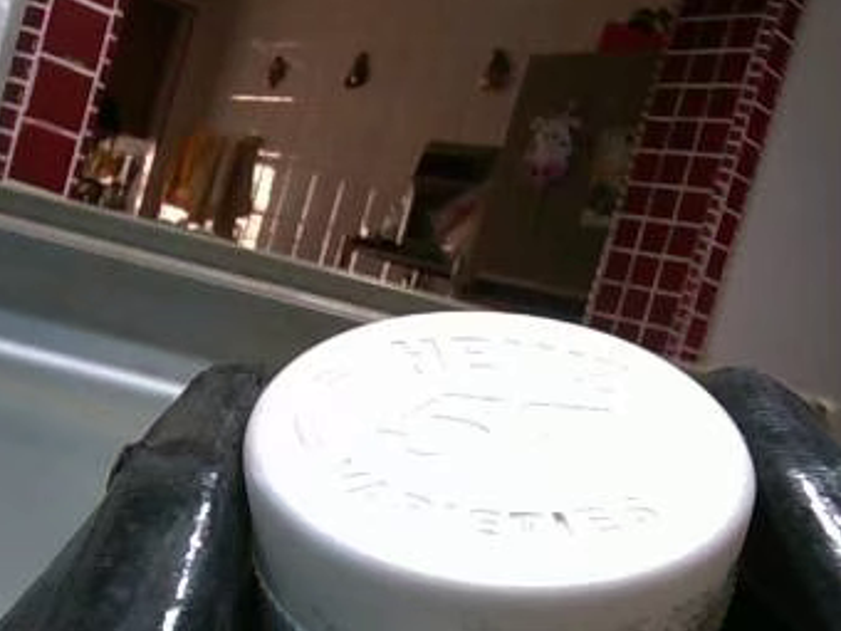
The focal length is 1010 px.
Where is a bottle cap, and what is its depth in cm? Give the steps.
Location: (498, 498)
Edge pixels: (250, 506), (723, 600)
Size in the image = √((723 - 250)² + (600 - 506)²) = 482 px
Real size ≈ 3.2 cm
Depth = focal length × real size / size in the image = 1010 × 3.2 / 482 = 6.7 cm
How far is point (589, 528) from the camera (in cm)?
6.4
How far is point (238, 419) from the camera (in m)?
0.08
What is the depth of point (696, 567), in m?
0.06
